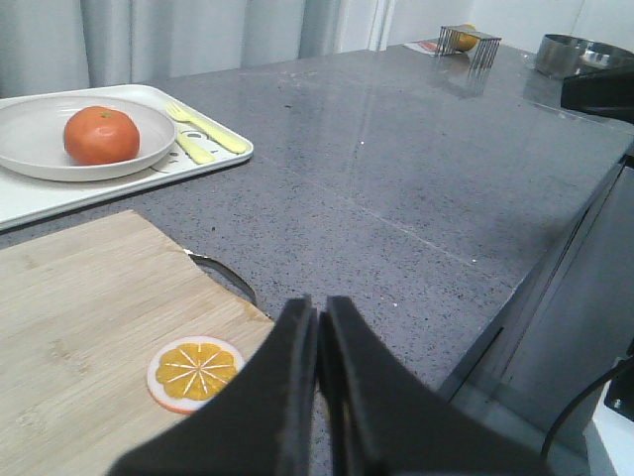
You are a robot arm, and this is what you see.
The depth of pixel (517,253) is 0.508m.
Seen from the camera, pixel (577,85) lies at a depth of 0.382m.
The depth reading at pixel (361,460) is 0.064m.
